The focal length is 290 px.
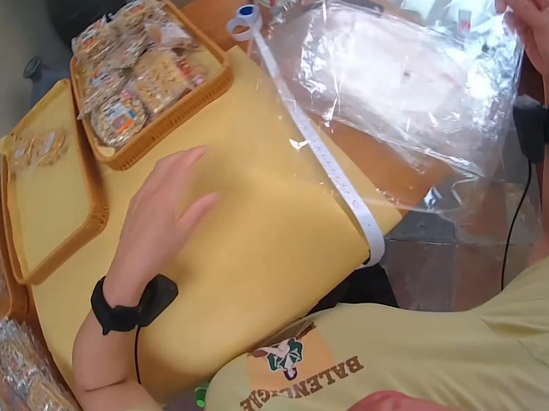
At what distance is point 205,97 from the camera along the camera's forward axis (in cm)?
39.8

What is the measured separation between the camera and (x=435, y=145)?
0.345 meters

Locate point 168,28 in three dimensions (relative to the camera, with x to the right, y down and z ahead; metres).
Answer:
(-0.191, -0.297, 0.400)

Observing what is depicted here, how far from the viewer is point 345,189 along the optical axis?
350 millimetres

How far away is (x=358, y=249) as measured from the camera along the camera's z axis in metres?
0.336

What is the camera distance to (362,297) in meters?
0.478

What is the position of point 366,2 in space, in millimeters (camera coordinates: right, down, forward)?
(166, -380, 419)

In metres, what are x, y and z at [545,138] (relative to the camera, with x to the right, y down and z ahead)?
(0.270, -0.060, 0.184)

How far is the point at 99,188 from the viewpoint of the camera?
383 millimetres

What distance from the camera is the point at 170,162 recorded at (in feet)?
0.845

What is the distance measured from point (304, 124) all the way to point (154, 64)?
0.241 meters

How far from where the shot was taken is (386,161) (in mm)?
359

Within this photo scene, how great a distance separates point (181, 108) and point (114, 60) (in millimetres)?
183

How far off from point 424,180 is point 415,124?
8.1 cm

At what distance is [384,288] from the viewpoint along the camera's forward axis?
0.529m
